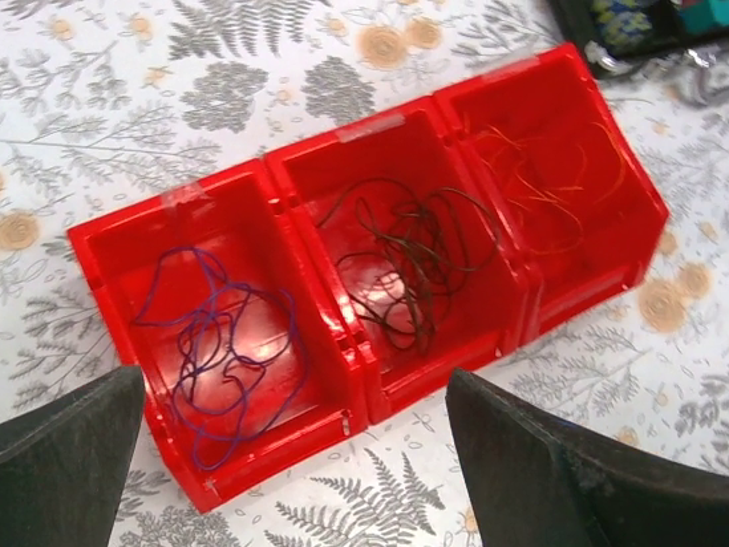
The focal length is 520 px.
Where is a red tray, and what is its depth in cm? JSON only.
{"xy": [255, 213], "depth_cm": 33.0}
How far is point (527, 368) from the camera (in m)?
0.40
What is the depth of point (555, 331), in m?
0.41
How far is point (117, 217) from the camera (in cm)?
29.0
